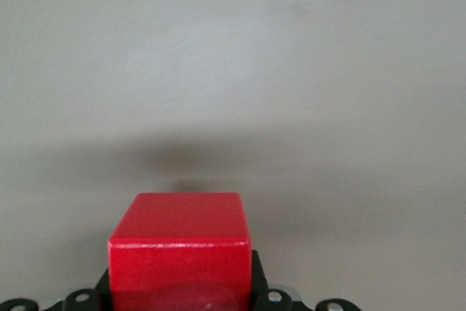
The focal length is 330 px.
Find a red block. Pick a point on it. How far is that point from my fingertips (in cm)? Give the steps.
Where the fingertips would meet: pixel (186, 267), depth ≈ 16.4 cm
Red block: pixel (179, 245), depth ≈ 10.9 cm
Ahead = object depth - fingertip depth = 10.9 - 16.4 = -5.5 cm
Right of the fingertips ≈ 0.1 cm
Down from the fingertips ≈ -2.8 cm
Straight-line distance = √(ahead² + right² + down²) = √((-5.5)² + 0.1² + (-2.8)²) = 6.2 cm
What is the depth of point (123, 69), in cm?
21.3
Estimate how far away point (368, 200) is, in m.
0.233
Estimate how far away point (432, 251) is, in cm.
24.0
